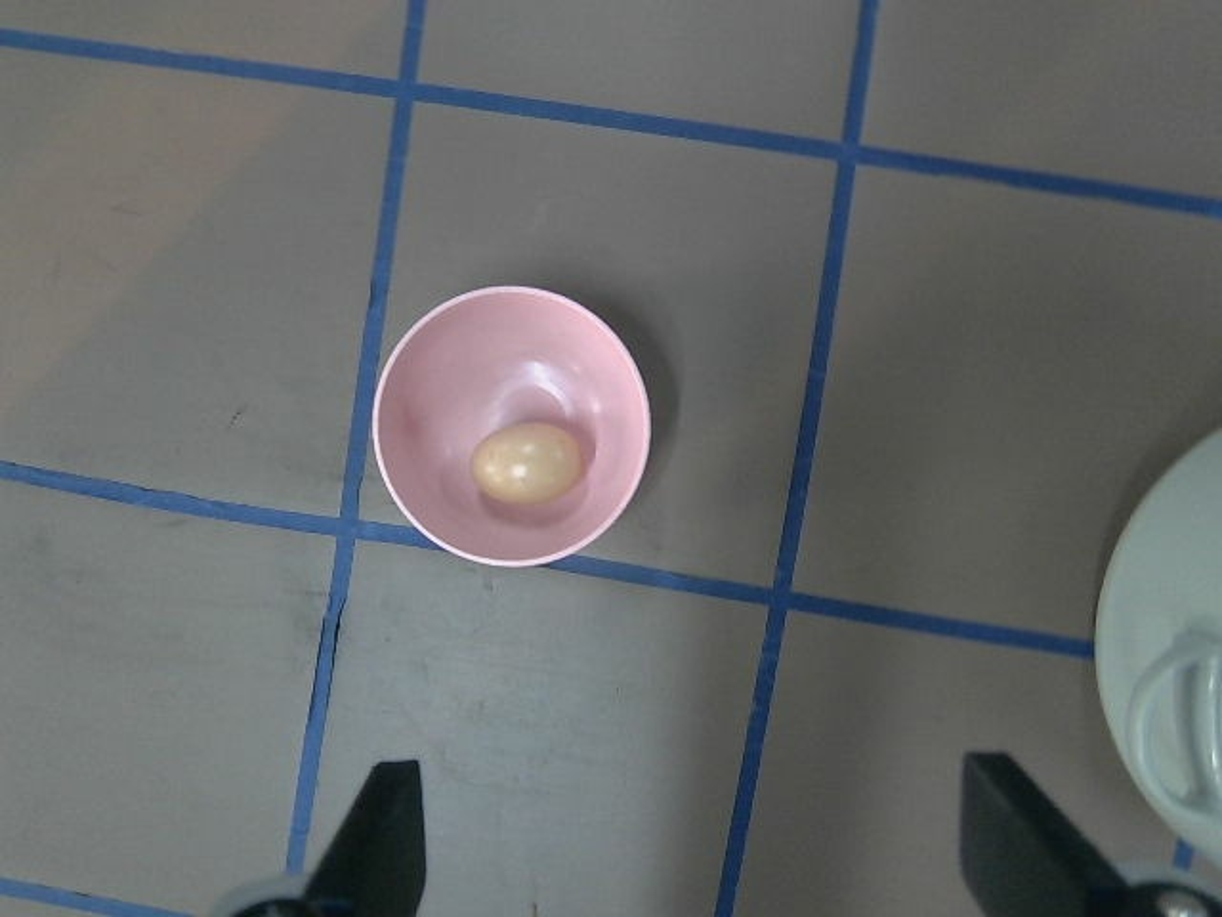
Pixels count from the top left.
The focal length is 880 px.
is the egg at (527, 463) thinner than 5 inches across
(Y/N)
Y
